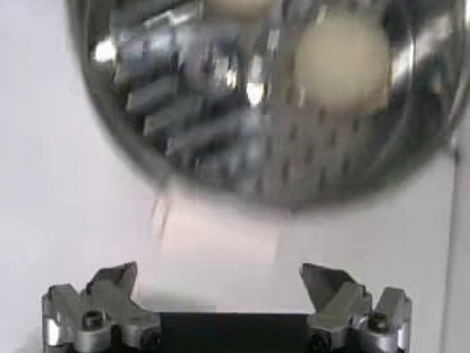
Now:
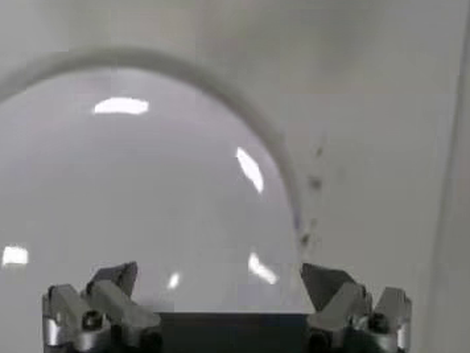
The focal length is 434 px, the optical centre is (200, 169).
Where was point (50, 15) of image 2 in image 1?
[97, 245]
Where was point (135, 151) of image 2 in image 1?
out of view
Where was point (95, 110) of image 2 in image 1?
hidden
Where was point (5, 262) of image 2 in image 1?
out of view
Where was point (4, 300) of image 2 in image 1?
out of view
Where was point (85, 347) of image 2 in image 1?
on the gripper
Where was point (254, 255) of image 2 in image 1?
out of view
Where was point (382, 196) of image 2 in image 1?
out of view
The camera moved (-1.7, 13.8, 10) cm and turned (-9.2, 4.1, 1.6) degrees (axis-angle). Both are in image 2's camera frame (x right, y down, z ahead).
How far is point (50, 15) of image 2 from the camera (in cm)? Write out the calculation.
Same point in image 1: (97, 245)
Lens distortion: small
Without the rotation = (97, 245) rotated by (9.2, -4.1, -1.6) degrees = (67, 179)
Parallax in y = 179 - 15 = 164 px
Pixels from centre = 179 - 169 = 10 px
Depth = (focal length * move down - pixels from centre * move ahead) / parallax = (434 * 13.8 - 10 * 10) / 164 = (5989.2 - 100) / 164 = 5889.2 / 164 = 35.9 cm
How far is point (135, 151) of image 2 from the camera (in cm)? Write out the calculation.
Same point in image 1: out of view, so can't triangulate
Depth by eye ≈ 37.2 cm
